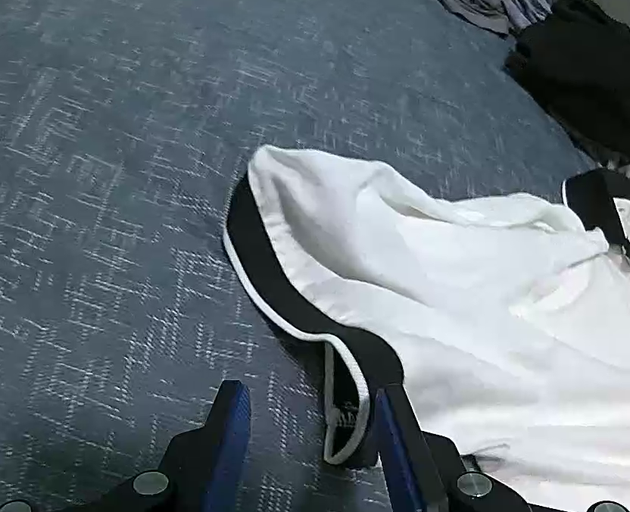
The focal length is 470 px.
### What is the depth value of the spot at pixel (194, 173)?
7.8 in

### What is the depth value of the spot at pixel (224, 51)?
10.2 in

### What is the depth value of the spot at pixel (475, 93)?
14.2 in

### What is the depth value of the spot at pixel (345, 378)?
6.0 in

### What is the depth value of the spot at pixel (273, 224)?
7.1 in

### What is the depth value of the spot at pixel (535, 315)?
8.8 in

